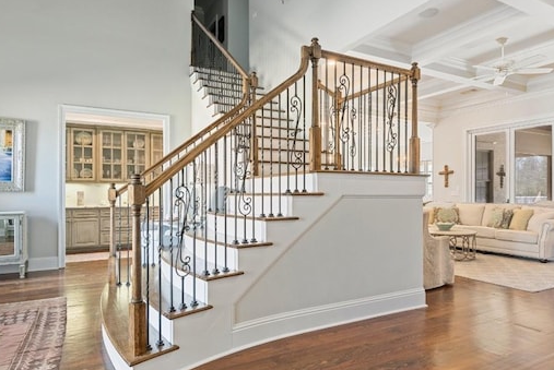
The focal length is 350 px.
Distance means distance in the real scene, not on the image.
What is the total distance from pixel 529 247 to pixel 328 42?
473 cm

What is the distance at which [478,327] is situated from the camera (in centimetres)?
293

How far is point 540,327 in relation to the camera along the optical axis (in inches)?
116

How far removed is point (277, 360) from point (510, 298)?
290cm

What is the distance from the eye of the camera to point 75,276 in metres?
4.71

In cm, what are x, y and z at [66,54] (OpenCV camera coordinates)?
(-320, -198, 537)

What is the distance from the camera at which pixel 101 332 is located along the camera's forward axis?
2.79 m

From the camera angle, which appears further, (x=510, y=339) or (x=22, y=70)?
(x=22, y=70)

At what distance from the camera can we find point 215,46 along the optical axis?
21.1ft

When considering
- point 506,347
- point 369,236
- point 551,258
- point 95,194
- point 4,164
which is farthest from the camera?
point 95,194

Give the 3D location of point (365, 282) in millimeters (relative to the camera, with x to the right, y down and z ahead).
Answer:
(802, 886, 3187)

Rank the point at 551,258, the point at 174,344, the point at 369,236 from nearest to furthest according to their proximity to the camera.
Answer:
the point at 174,344 < the point at 369,236 < the point at 551,258

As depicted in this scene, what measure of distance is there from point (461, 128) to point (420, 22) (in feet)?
15.2

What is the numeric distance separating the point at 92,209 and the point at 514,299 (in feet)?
23.8

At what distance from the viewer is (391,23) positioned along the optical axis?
440 centimetres

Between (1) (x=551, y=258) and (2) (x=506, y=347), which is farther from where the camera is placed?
(1) (x=551, y=258)

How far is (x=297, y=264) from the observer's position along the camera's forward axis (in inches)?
111

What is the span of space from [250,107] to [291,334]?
1810 millimetres

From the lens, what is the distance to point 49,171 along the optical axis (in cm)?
521

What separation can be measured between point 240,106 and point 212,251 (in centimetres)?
167

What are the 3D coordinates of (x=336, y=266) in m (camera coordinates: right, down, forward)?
(0.51, 0.71, 3.02)

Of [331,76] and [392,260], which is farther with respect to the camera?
[331,76]

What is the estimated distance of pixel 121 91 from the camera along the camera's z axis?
226 inches
